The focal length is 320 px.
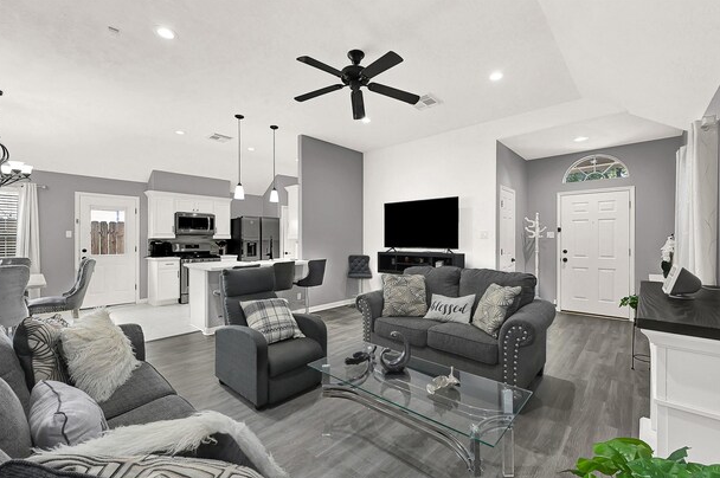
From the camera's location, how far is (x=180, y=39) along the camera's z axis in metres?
2.89

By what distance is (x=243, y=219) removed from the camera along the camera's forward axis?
7849 millimetres

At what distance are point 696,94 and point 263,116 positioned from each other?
4.60 meters

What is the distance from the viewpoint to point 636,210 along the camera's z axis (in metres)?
4.96

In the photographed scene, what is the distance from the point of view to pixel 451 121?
4.87 meters

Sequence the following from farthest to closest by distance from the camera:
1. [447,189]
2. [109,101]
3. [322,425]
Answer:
1. [447,189]
2. [109,101]
3. [322,425]

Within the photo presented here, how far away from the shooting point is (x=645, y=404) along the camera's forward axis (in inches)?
97.3

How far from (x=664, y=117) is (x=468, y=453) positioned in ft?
12.4

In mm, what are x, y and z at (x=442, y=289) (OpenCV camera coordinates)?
(888, 549, 3496)

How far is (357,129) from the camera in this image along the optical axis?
17.2 ft

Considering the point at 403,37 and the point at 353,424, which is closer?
the point at 353,424

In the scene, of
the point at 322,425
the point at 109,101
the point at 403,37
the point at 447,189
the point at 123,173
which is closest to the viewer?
the point at 322,425

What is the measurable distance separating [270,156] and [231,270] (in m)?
4.51

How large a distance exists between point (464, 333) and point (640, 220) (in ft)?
13.6

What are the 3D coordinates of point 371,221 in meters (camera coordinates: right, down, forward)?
(0.22, -0.33, 6.42)

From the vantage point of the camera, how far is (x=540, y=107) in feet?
14.3

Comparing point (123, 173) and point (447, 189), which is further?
point (123, 173)

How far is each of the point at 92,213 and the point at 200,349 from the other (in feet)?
15.3

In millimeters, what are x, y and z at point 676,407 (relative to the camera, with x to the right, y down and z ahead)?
(1282, 685, 1297)

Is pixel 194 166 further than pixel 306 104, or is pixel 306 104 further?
pixel 194 166

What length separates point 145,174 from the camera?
6787 mm

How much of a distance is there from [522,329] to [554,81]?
2.89m

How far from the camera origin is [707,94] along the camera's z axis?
8.27ft
